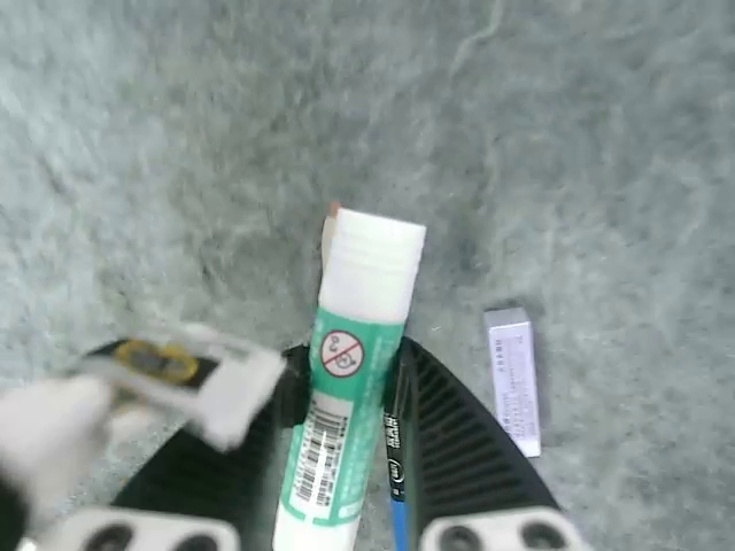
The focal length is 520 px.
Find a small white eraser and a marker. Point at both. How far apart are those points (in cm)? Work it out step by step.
Small white eraser: at (509, 326), depth ~ 19.3 cm
Marker: at (396, 389), depth ~ 12.9 cm
Difference across the image ~ 4.5 cm
Depth difference = 19.3 - 12.9 = 6.4 cm
Straight-line distance = sqrt(difference across the image**2 + depth difference**2) = sqrt(4.5**2 + 6.4**2) = 7.8 cm
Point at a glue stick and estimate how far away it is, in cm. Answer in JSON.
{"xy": [371, 270], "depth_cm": 12.4}
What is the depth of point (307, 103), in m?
0.19
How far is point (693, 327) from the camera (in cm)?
20.2
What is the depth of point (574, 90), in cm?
17.9
